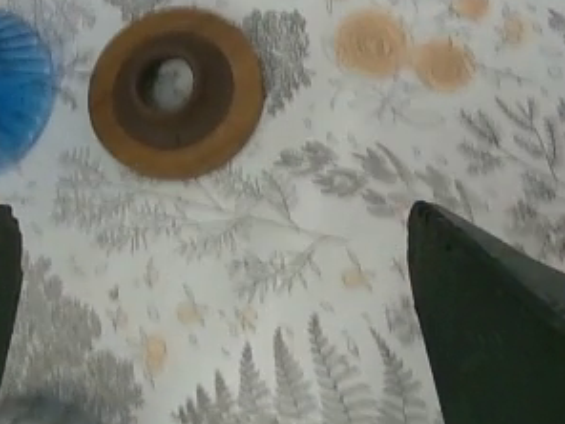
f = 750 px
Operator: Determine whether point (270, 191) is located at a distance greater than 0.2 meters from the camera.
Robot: yes
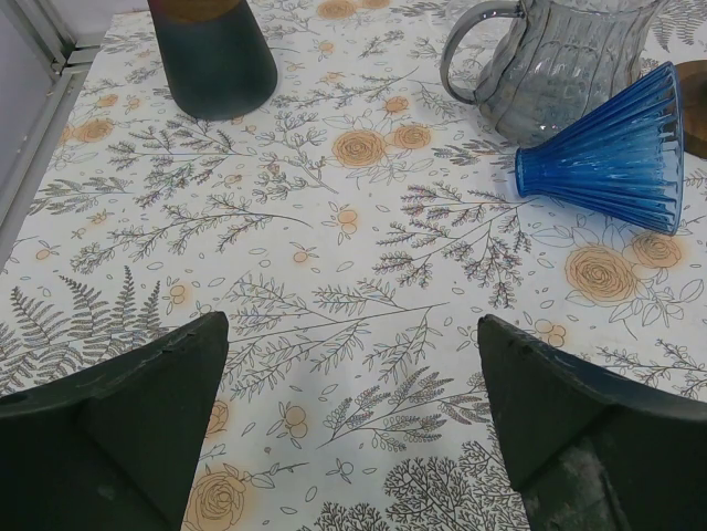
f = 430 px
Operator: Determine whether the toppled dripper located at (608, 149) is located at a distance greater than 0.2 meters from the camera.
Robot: yes
